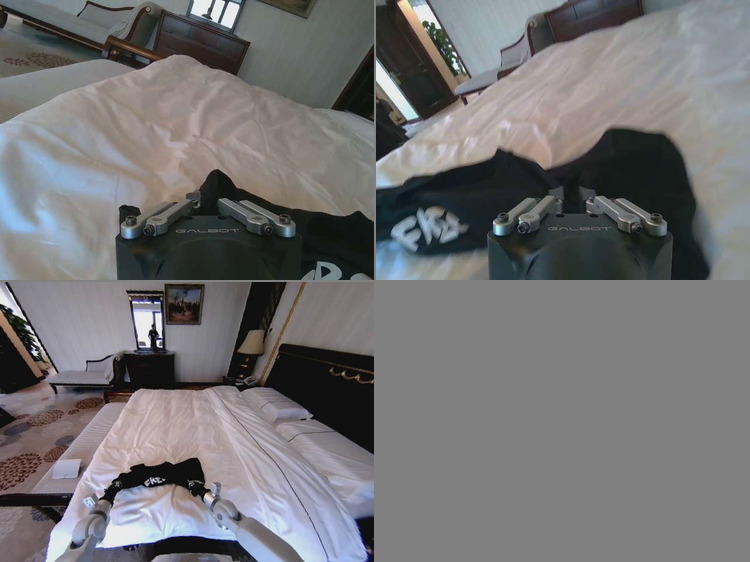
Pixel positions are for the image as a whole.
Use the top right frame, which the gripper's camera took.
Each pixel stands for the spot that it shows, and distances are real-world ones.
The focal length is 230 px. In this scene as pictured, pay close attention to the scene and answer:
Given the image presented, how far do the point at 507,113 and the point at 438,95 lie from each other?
4.674 m

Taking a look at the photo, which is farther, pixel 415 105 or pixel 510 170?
pixel 415 105

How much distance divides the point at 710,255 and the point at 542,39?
3.186 m

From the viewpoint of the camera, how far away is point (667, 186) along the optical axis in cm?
25.4

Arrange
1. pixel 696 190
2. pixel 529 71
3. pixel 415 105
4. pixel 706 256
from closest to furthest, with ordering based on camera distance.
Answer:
pixel 706 256, pixel 696 190, pixel 529 71, pixel 415 105

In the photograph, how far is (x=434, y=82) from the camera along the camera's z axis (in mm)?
4577

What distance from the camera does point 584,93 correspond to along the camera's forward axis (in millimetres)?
574

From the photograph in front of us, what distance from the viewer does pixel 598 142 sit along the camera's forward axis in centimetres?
32.6

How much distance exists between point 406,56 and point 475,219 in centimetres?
504.6

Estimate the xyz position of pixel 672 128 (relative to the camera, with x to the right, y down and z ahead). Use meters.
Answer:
(0.168, -0.020, 0.343)

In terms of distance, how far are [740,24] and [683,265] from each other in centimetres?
65.2

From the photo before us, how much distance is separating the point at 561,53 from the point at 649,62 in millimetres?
662

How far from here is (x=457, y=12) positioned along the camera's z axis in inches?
145.94

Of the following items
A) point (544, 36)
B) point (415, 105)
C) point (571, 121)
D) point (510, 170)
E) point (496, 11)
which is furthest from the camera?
point (415, 105)

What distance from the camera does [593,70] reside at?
2.378 feet

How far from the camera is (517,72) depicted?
1.221m

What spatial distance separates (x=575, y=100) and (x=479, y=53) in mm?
4020

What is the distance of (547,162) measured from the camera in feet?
1.253

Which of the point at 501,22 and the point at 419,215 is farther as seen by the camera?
the point at 501,22

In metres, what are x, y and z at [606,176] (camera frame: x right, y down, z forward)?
(0.054, 0.041, 0.270)

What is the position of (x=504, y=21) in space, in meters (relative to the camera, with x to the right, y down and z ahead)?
(-0.875, -1.880, 3.543)

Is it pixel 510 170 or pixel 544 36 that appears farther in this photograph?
pixel 544 36

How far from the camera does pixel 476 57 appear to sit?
407.9cm
